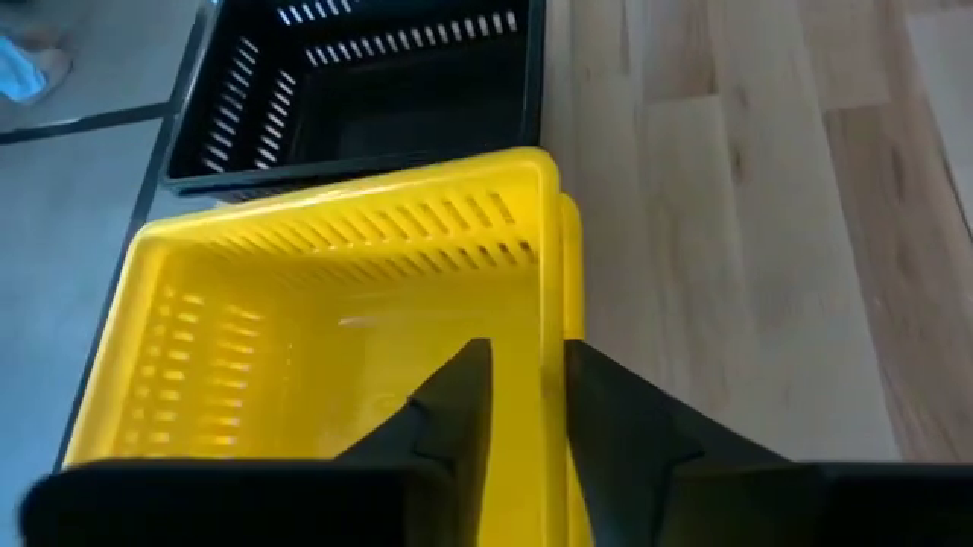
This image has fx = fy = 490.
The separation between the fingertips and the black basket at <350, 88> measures 29.2 cm.
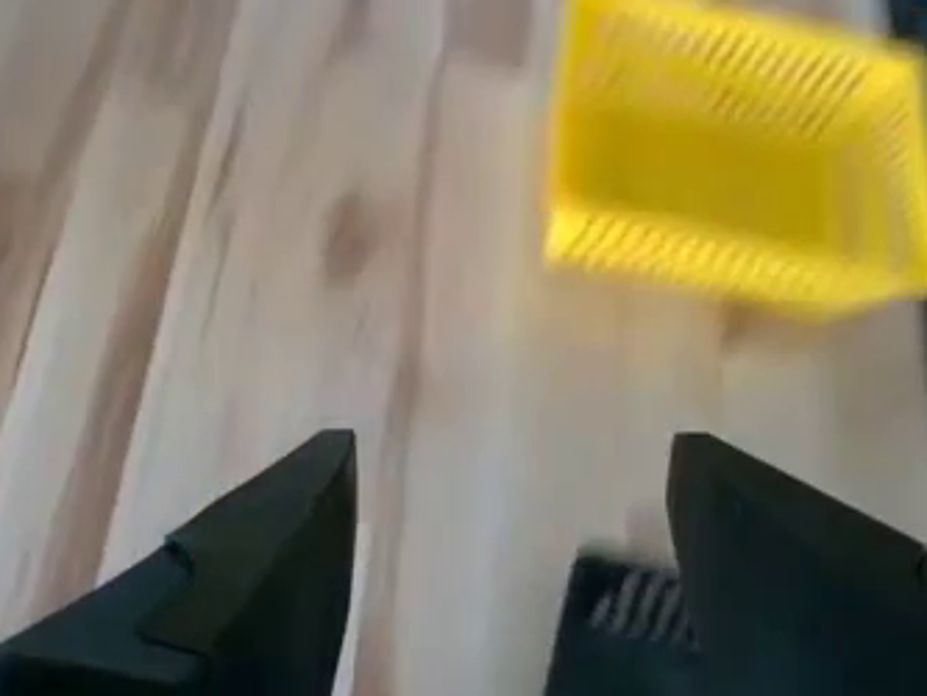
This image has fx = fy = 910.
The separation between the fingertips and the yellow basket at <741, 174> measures 33.4 cm.
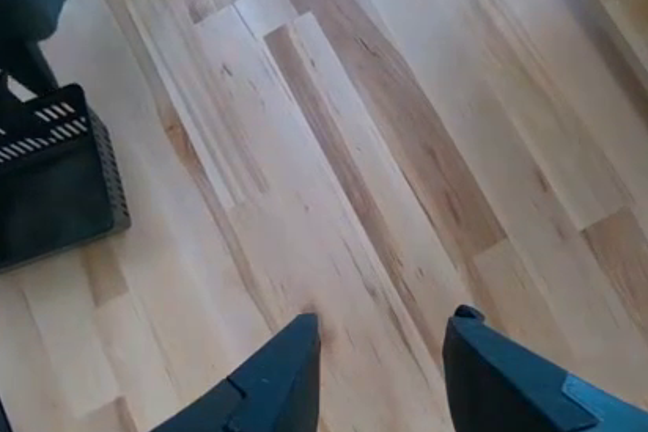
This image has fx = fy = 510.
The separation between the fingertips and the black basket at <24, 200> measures 40.6 cm.
